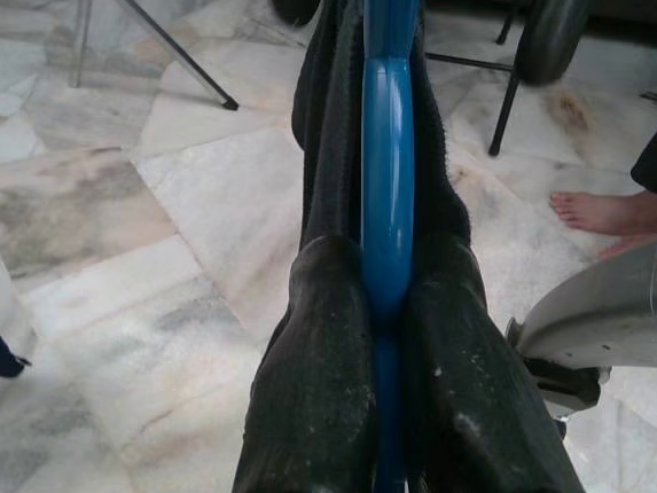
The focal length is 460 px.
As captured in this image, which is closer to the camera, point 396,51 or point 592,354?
point 396,51

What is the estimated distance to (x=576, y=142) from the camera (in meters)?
1.07

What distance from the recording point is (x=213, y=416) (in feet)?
2.50

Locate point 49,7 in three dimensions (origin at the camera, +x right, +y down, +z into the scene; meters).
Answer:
(-0.801, -0.688, 1.328)

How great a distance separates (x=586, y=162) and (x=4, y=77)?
57.02 inches

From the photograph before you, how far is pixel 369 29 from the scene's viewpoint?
0.08 metres

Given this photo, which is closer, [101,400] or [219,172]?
[101,400]

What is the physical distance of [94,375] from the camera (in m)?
0.79

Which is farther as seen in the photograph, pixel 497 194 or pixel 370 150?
pixel 497 194

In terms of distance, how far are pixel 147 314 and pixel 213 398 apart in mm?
205

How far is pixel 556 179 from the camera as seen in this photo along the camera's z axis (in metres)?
1.01

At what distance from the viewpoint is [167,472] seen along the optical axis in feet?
2.34

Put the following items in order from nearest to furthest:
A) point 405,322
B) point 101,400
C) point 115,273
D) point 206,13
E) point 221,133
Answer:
point 405,322 → point 101,400 → point 115,273 → point 221,133 → point 206,13

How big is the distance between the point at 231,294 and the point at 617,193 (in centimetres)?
85.9

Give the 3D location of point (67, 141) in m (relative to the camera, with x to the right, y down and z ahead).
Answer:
(-0.604, -0.243, 1.067)

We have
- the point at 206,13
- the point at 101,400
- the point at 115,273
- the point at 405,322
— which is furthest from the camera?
the point at 206,13

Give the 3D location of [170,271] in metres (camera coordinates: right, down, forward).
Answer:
(-0.307, 0.048, 0.896)

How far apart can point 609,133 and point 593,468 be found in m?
0.77

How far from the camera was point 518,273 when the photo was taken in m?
0.90

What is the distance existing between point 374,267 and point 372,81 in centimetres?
3.4

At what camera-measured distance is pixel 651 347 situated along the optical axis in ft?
0.98

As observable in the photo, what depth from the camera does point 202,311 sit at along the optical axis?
0.85m

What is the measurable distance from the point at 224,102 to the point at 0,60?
2.067ft
